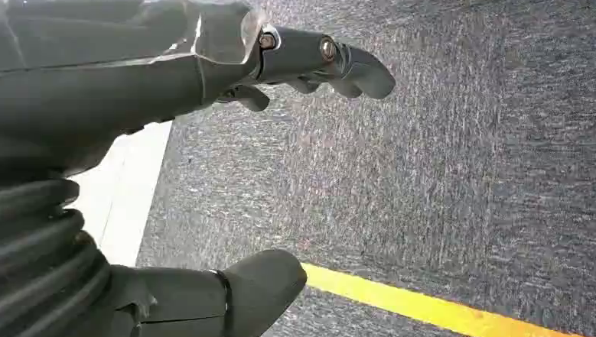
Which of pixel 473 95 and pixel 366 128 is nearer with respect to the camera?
pixel 473 95

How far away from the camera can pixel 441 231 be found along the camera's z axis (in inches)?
22.05

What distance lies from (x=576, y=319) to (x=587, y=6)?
47.5cm

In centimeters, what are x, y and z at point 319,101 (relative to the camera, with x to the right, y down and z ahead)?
(5.3, -16.4, 80.0)

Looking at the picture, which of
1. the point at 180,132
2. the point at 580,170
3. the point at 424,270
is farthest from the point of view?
the point at 180,132

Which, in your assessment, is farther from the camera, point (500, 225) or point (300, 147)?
point (300, 147)

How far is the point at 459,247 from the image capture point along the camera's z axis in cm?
53.5

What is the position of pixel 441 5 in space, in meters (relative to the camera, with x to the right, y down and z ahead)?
(0.293, -0.334, 0.660)

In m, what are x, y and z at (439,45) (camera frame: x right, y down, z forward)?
(0.282, -0.245, 0.643)

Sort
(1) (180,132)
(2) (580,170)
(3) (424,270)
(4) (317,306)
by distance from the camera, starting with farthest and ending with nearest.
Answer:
(1) (180,132) > (4) (317,306) > (3) (424,270) > (2) (580,170)

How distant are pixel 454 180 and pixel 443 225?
0.080m

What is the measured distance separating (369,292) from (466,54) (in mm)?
485

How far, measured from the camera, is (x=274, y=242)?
2.578 ft

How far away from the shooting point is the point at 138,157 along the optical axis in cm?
114.6

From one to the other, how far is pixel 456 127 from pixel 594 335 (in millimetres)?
357

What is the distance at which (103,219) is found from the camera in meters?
1.100

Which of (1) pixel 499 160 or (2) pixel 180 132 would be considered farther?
(2) pixel 180 132

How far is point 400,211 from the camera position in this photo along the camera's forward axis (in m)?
0.614

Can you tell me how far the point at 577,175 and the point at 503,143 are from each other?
0.111 metres

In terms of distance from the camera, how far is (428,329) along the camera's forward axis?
21.07 inches

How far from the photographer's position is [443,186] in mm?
575

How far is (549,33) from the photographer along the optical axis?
525mm

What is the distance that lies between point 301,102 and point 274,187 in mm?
226
